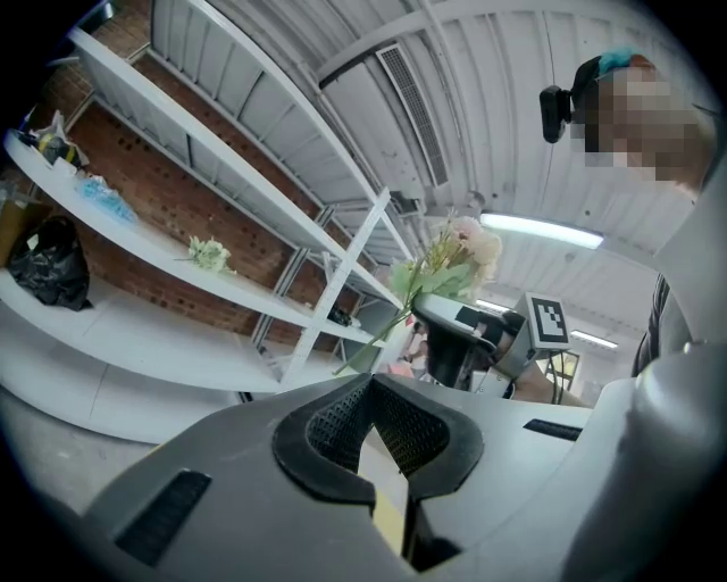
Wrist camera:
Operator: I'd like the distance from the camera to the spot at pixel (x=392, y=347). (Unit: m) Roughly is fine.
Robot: 1.88
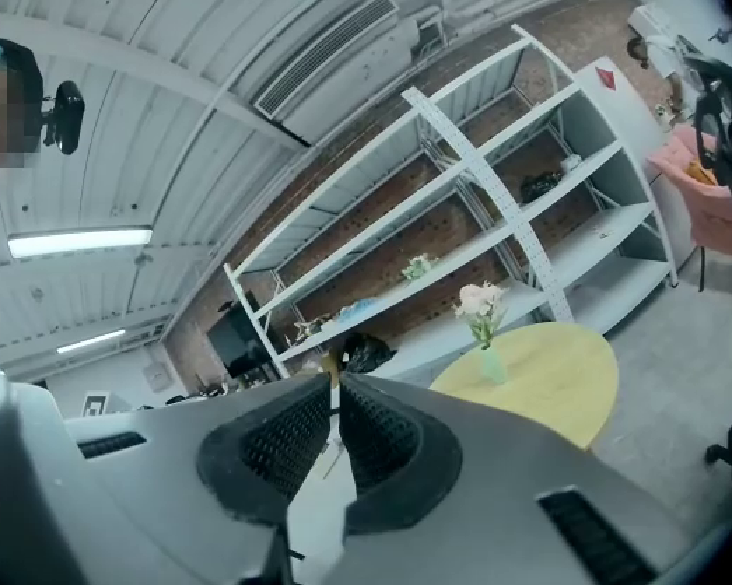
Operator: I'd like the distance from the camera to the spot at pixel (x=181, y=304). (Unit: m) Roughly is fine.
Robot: 3.03
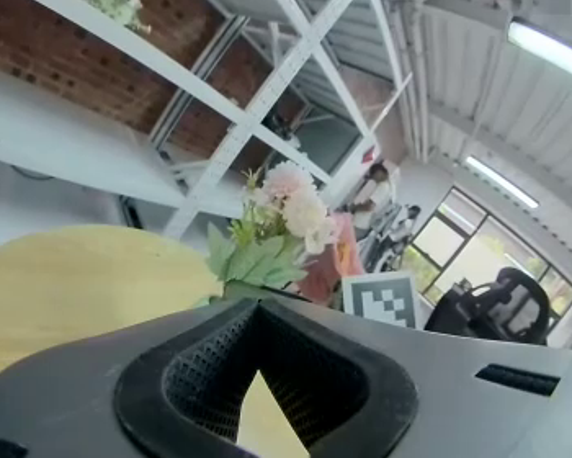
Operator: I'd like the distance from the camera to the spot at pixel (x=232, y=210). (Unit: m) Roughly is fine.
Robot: 1.25
